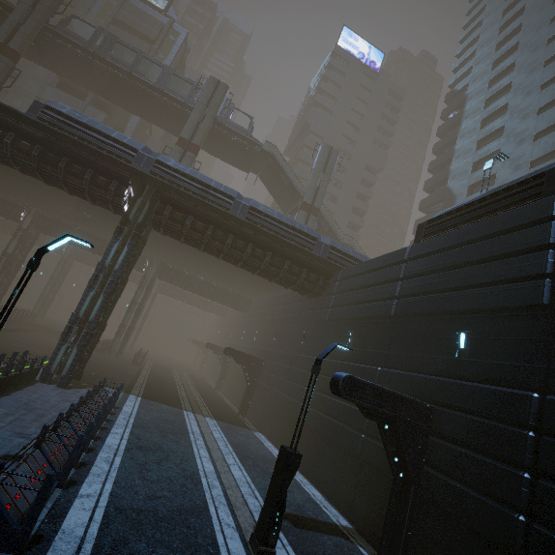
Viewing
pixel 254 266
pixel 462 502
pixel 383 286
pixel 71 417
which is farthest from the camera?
pixel 254 266

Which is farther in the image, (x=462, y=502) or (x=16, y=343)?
(x=16, y=343)

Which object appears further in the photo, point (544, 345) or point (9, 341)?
point (9, 341)

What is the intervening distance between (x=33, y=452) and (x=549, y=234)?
14.8 metres

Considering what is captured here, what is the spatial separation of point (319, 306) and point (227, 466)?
11508mm

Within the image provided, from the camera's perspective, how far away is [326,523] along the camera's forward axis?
10.7m

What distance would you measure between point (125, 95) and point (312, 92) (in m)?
39.8

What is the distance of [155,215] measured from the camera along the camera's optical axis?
18.1 meters

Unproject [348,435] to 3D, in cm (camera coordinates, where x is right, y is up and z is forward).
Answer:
(306, -686, 1335)

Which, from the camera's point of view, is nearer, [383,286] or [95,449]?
[95,449]

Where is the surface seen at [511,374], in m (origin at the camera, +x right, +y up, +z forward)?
(6.50, -2.72, 8.77)

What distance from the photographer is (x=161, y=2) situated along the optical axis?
5069cm

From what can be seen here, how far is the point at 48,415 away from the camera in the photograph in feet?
37.2

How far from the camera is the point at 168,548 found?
21.5 ft

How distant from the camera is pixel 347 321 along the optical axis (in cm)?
1763

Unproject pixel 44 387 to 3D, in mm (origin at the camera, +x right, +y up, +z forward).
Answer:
(-11251, -5296, 14488)

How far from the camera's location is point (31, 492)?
6.07 m

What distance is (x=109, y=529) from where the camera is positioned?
21.2ft

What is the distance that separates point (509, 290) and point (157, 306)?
68.4m

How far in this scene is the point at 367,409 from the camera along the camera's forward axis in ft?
31.3

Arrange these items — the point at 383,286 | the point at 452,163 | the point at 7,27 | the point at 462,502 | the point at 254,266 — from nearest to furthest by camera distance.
the point at 462,502, the point at 383,286, the point at 254,266, the point at 7,27, the point at 452,163

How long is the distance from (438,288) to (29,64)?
58704 millimetres

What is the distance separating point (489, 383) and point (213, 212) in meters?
15.9
